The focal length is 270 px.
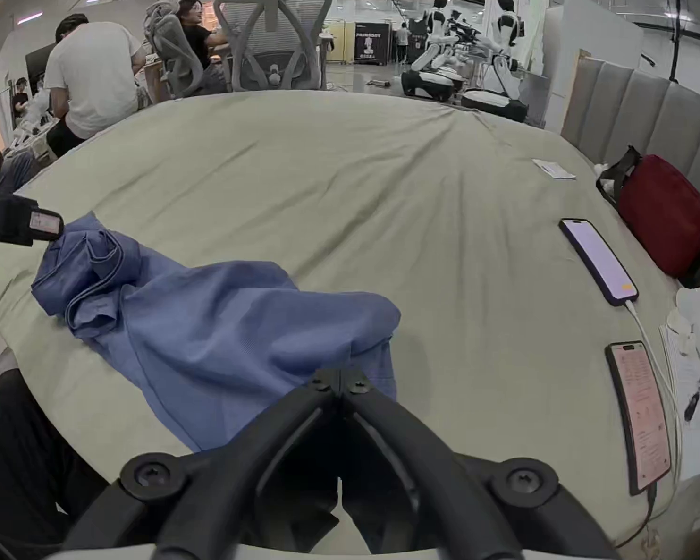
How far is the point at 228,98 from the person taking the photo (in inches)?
31.92

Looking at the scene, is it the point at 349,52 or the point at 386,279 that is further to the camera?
the point at 349,52

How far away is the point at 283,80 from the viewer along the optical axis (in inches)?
39.28

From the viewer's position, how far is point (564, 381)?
179 millimetres

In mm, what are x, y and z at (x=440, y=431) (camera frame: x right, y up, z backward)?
(62, -107, -164)

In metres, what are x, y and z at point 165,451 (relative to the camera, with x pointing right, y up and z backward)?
(-0.126, -0.124, -0.135)

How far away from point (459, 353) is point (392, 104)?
818 mm

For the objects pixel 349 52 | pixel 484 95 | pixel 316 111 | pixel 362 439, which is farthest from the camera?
pixel 349 52

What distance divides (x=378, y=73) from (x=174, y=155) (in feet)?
17.484

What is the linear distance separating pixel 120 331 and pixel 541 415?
13.19 inches

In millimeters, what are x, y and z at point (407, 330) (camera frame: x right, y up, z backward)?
(47, -42, -216)

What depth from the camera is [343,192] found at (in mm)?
344

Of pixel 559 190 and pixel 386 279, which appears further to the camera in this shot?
pixel 559 190

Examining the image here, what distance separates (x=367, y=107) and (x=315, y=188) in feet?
1.651

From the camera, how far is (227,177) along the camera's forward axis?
368mm

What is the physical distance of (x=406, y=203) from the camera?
333mm

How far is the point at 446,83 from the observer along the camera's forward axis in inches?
104.60

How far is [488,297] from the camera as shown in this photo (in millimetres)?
240

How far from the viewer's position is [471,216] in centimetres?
32.3

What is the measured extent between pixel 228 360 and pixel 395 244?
201mm

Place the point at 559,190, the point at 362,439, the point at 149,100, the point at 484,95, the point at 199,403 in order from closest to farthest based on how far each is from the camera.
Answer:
the point at 362,439 → the point at 199,403 → the point at 559,190 → the point at 149,100 → the point at 484,95

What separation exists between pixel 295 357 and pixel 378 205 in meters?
0.233
